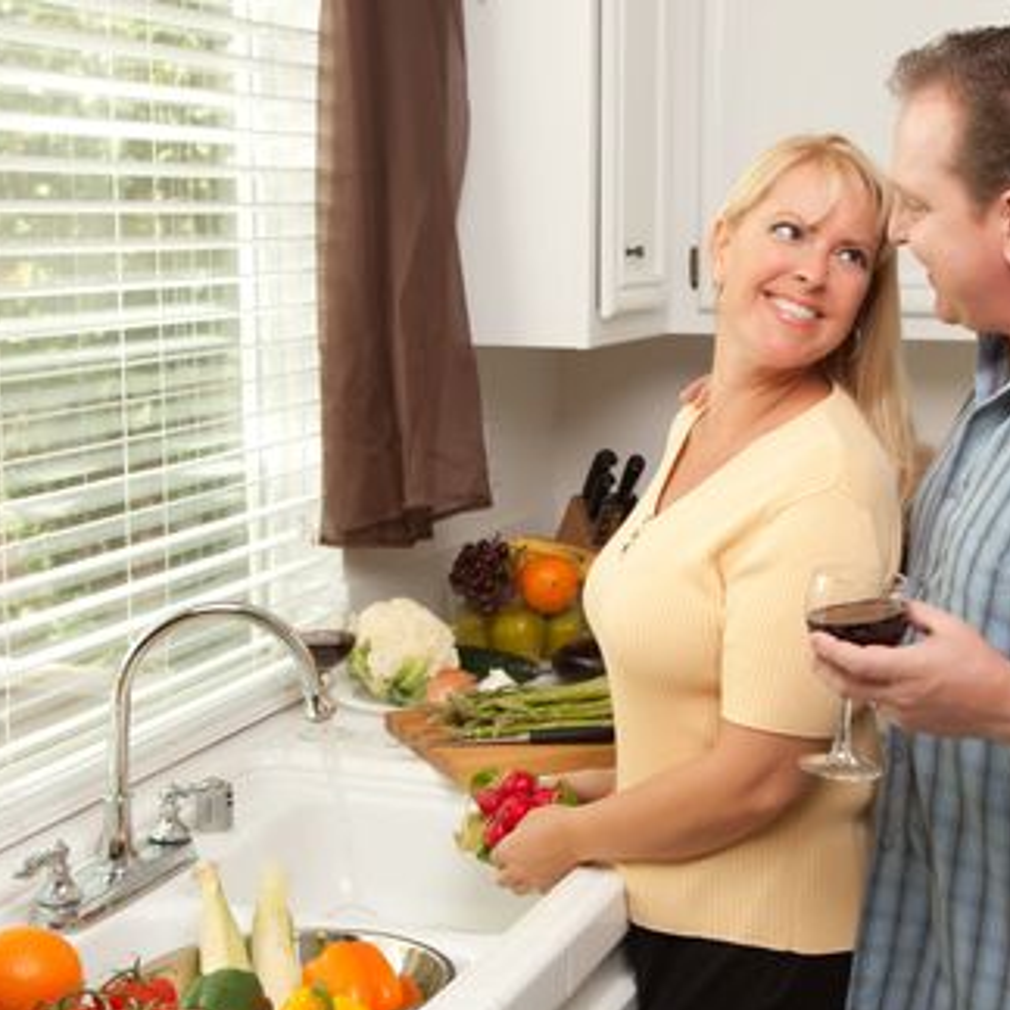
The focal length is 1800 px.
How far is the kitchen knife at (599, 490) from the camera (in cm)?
302.1
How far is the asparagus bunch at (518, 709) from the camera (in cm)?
216.6
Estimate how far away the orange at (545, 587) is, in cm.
265.6
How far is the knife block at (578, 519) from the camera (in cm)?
301.0
